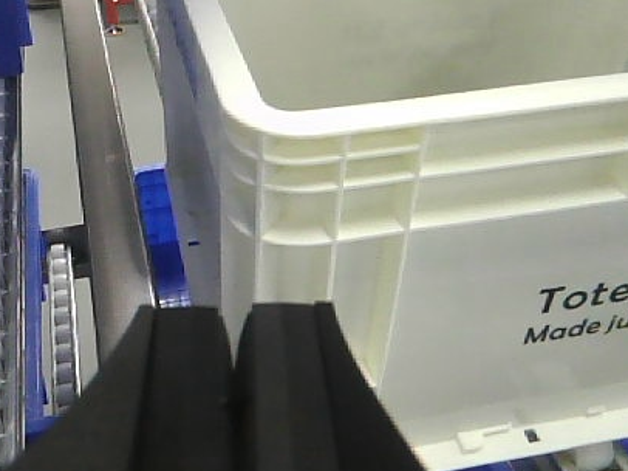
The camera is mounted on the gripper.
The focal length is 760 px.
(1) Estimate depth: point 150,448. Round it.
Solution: Roughly 0.09 meters from the viewpoint.
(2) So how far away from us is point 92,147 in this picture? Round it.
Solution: The depth is 0.57 meters.
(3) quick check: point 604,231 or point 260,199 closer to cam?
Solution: Pretty sure it's point 260,199.
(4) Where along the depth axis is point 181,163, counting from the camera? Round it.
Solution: Estimated at 0.48 meters.
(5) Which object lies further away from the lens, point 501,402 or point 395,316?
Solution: Point 501,402 is further.
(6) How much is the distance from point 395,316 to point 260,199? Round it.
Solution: I get 0.09 meters.
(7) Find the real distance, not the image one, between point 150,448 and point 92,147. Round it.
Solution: They're about 0.51 meters apart.
